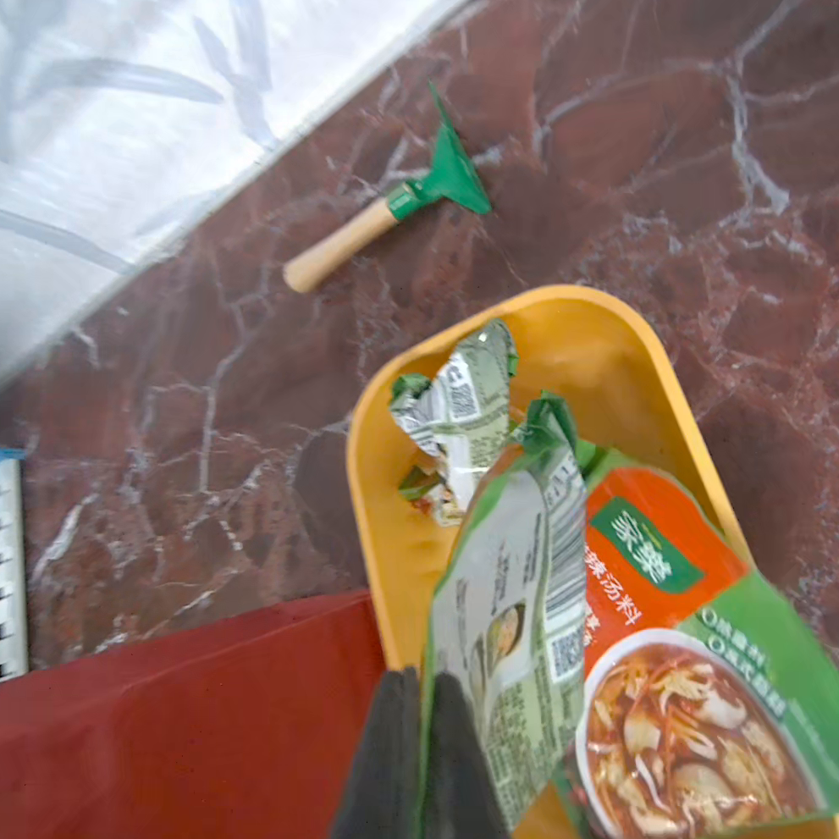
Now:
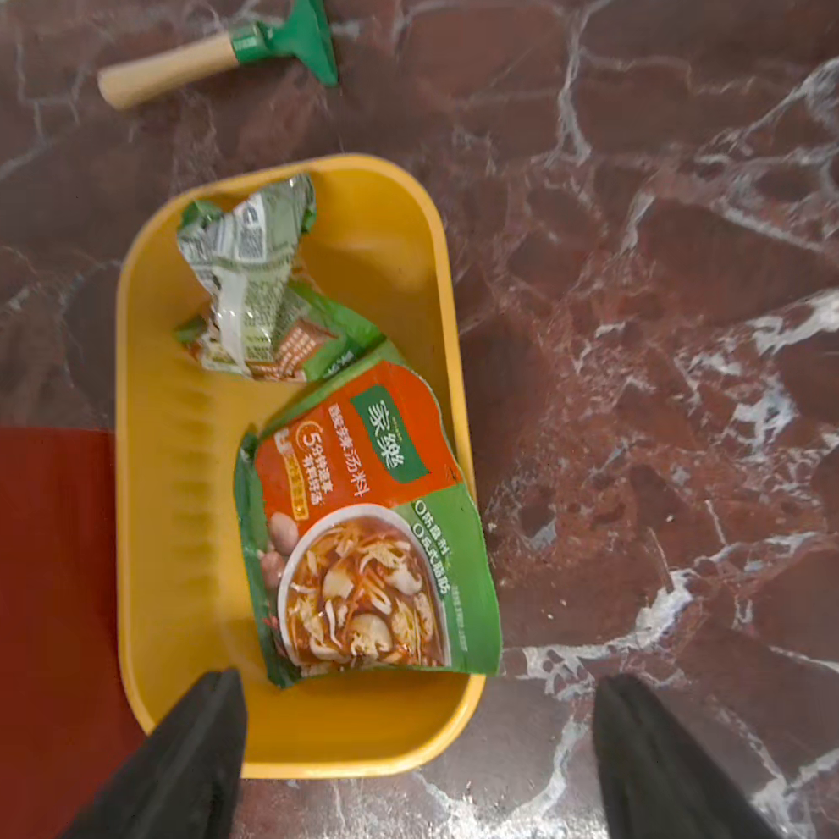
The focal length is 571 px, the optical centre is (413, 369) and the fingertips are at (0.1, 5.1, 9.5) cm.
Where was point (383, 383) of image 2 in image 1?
[620, 492]
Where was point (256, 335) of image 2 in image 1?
[491, 491]
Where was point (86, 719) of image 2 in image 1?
out of view
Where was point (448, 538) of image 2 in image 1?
[759, 644]
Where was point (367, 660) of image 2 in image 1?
[709, 825]
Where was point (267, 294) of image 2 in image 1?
[491, 448]
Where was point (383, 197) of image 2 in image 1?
[574, 315]
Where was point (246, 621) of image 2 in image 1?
[550, 803]
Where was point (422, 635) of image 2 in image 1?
[771, 776]
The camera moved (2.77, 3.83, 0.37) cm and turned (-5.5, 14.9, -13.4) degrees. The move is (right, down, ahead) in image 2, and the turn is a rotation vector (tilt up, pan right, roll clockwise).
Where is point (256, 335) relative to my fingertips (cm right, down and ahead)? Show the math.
In image 1: (491, 491)
Lens distortion: small, but non-square pixels can throw off triangulation
Depth by eye ≈ 24.6 cm
Right of the camera = (x − centre x) × depth / focal length = (256 − 413) × 24.6 / 571 = -6.8 cm
Down from the camera = (y − centre y) × depth / focal length = (335 − 369) × 24.6 / 571 = -1.5 cm
From the fingertips = (right, down, depth) − fingertips = (-6.8, -1.5, 24.6) − (0.1, 5.1, 9.5) = (-6.9, -6.6, 15.1) cm
Is that point where the fingertips would close? no
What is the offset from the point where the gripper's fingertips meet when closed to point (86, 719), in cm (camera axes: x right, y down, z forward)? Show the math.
In image 1: out of view, so can't triangulate
Depth by eye ≈ 23.7 cm
Right of the camera ≈ -13.6 cm
Down from the camera ≈ 13.5 cm
From the fingertips = (right, down, depth) − fingertips = (-13.6, 13.5, 23.7) − (0.1, 5.1, 9.5) = (-13.7, 8.4, 14.2) cm
Is that point where the fingertips would close? no
